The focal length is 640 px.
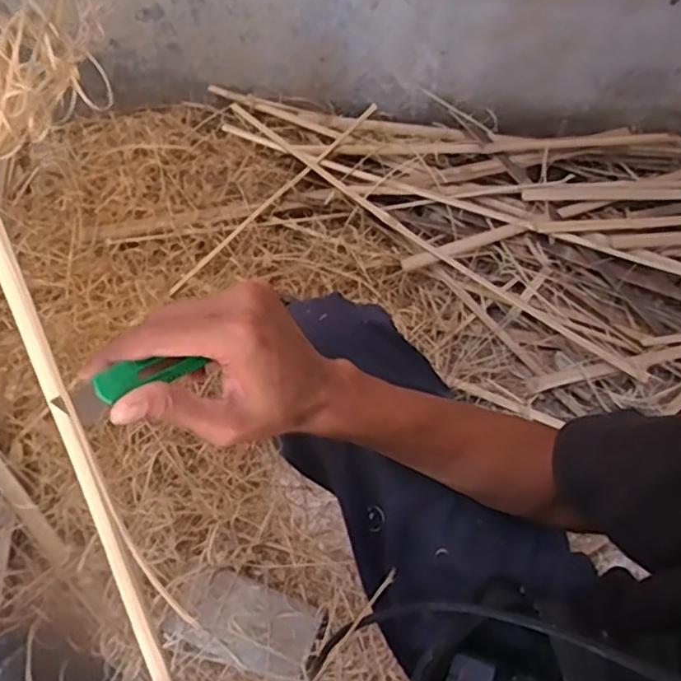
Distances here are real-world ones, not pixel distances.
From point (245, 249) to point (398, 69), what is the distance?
0.446 meters

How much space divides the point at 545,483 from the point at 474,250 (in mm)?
700

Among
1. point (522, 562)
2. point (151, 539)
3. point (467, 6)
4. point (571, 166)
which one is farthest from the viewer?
point (571, 166)

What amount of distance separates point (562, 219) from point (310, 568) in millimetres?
738

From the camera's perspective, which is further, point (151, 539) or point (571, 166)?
point (571, 166)

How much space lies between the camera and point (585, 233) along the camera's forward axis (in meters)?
1.138

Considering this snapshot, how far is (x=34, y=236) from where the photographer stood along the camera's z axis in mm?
1179

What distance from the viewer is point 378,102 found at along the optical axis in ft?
4.141

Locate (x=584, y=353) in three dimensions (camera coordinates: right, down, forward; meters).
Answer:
(0.412, 0.022, 1.081)

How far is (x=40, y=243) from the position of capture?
1169 mm

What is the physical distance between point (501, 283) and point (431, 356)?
7.58 inches

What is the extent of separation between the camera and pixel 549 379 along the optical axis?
1031mm

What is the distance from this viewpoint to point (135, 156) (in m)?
1.173

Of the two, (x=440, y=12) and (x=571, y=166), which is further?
(x=571, y=166)

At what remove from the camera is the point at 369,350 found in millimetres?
538

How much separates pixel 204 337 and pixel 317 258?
79.7cm

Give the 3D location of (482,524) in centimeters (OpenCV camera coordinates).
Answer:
(11.9, 15.5, 53.9)

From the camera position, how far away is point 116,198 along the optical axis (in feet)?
3.819

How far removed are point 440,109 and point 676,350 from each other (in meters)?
0.613

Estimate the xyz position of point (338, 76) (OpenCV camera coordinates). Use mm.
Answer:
(-5, -502, 1208)

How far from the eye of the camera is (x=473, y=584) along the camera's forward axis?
0.530 m

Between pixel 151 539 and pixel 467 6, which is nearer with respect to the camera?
pixel 151 539

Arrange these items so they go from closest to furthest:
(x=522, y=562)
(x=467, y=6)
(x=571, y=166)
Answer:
(x=522, y=562)
(x=467, y=6)
(x=571, y=166)
